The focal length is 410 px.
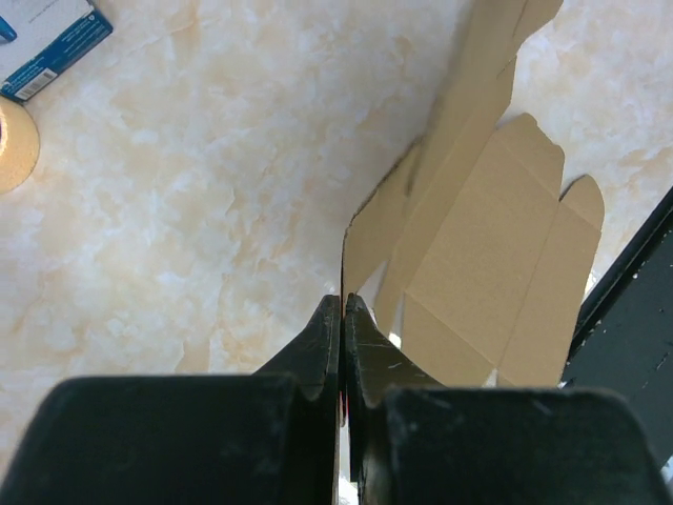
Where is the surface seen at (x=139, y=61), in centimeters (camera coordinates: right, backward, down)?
(-19.4, -38.9, -18.3)

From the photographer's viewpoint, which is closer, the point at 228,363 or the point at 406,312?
the point at 406,312

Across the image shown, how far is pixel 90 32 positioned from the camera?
0.373m

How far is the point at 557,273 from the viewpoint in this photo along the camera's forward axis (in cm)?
36.2

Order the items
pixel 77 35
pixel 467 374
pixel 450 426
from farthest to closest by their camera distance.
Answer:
1. pixel 77 35
2. pixel 467 374
3. pixel 450 426

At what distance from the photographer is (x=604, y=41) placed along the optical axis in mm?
381

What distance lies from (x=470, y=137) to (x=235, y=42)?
0.239m

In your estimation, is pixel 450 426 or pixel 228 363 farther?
pixel 228 363

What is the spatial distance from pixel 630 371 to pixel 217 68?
0.467 metres

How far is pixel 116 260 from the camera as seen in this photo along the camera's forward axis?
14.93 inches

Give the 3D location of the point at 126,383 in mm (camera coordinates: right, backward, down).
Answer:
(-18, -35, 11)

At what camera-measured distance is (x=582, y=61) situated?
381 millimetres

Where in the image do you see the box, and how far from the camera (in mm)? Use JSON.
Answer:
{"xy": [494, 263], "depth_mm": 354}

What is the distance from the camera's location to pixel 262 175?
1.249 feet

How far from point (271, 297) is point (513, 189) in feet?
0.777

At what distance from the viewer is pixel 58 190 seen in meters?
0.384

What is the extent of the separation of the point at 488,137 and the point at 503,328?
6.67 inches

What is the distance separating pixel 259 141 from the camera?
1.255ft
